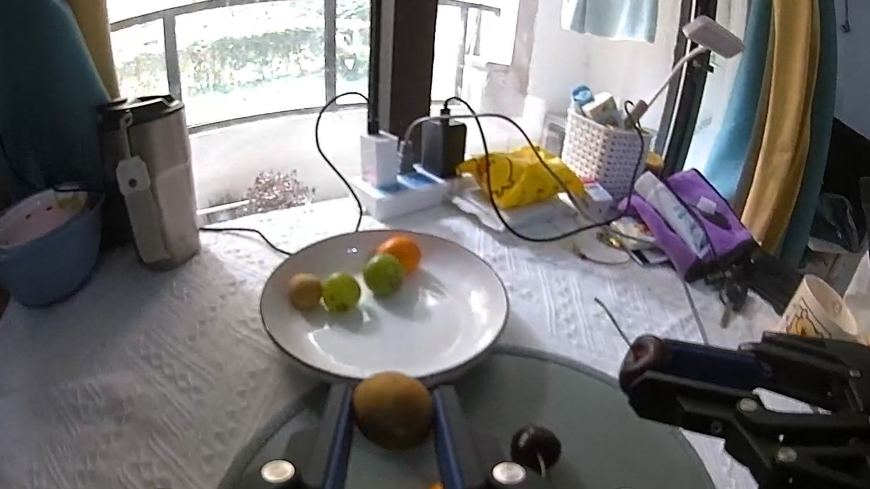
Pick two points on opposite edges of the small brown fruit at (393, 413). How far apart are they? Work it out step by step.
Real size ≈ 2.3 cm
Opposite edges: (393, 372), (393, 450)
Size in the image = 450 - 372 = 78 px
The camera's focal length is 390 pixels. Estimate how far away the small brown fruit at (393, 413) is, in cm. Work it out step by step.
Distance = focal length * real size / size in the image = 390 * 2.3 / 78 = 11.5 cm
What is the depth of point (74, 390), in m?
0.216
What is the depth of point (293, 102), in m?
1.698
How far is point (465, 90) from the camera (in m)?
1.955
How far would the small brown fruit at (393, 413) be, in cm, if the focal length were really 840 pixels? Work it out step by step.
Distance = focal length * real size / size in the image = 840 * 2.3 / 78 = 24.8 cm
